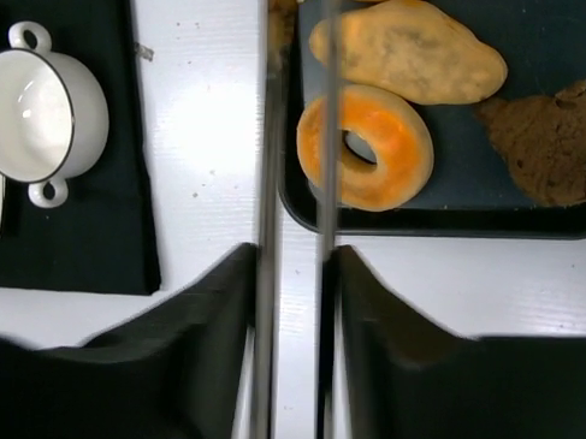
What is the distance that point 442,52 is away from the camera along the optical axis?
28.3cm

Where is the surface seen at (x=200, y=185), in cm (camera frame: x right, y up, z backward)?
(-7.8, 2.9, -40.4)

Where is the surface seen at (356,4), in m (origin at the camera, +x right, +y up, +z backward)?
(0.042, 0.143, -0.304)

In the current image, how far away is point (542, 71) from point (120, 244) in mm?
363

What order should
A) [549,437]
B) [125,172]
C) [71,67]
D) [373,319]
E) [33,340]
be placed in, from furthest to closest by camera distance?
[33,340] → [125,172] → [71,67] → [373,319] → [549,437]

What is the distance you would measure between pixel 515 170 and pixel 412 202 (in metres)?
0.08

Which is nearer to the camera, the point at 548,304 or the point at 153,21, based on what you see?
the point at 548,304

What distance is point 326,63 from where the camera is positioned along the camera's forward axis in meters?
0.32

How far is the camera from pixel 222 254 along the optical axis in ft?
1.35

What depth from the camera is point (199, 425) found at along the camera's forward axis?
7.5 centimetres

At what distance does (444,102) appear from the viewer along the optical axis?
30.1 centimetres

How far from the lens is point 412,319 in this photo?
8.7cm

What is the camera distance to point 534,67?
306 millimetres

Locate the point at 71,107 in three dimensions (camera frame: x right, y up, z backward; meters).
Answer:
(-0.168, 0.086, -0.361)

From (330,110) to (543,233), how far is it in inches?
6.49

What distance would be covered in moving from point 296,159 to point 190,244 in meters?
0.13

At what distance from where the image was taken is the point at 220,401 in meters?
0.09

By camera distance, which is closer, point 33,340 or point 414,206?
point 414,206

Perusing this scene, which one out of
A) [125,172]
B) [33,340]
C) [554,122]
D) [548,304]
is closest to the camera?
[554,122]

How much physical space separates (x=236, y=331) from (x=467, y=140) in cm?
27.6

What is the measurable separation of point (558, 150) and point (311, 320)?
22.9 cm

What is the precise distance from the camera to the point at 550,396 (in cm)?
3.1

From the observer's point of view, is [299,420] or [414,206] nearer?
[414,206]
